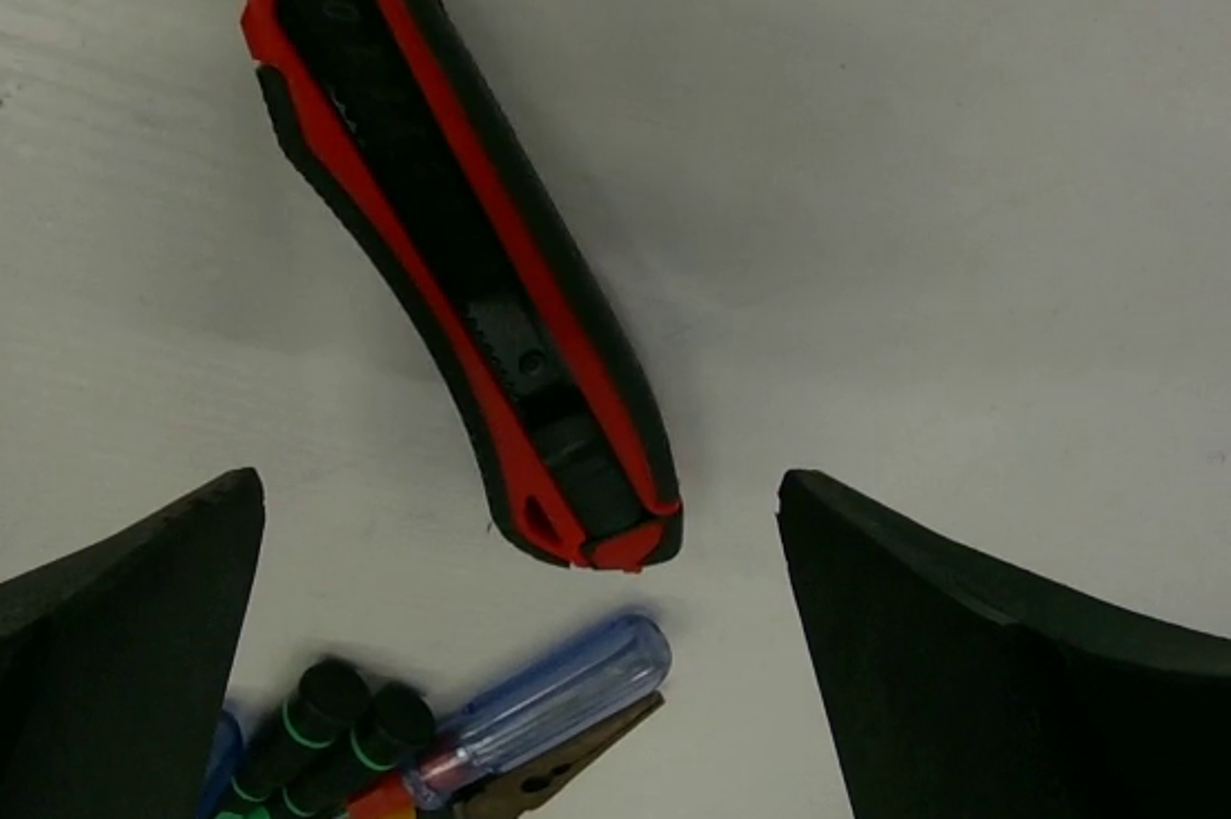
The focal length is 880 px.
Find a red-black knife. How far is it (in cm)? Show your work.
Position in the image: (452, 237)
Opposite edges: (350, 234), (515, 141)
Size in pixels = √((515 − 350)² + (234 − 141)²) = 189 px
Real size ≈ 3.1 cm
Depth = focal length × real size ÷ size in pixels = 880 × 3.1 ÷ 189 = 14.4 cm
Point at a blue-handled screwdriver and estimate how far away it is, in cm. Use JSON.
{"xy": [553, 693], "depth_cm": 22.8}
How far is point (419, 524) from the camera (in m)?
0.20
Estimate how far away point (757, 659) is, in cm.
24.6
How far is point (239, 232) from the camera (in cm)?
15.7
